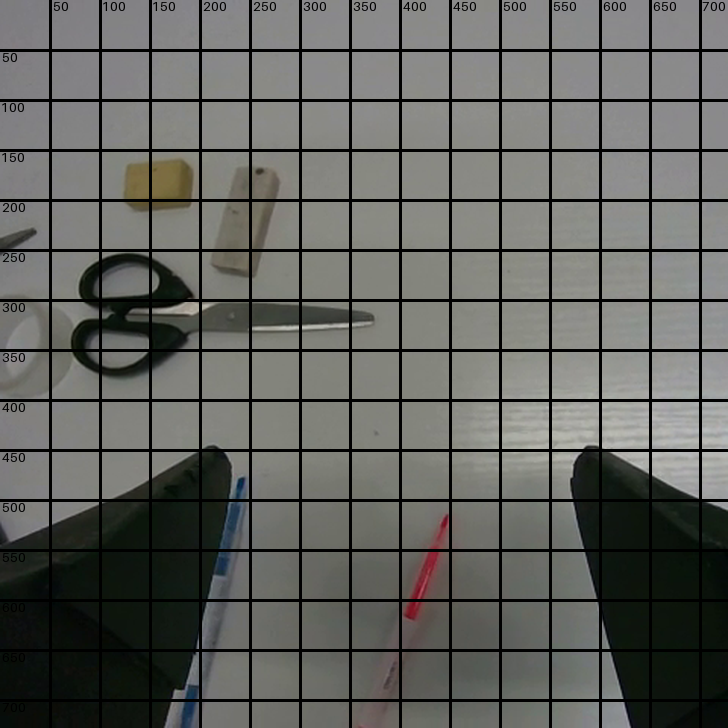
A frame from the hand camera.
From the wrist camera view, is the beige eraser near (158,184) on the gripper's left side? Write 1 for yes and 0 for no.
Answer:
1
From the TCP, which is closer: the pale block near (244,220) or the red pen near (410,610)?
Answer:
The red pen
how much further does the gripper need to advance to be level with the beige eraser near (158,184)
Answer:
7.7 inches
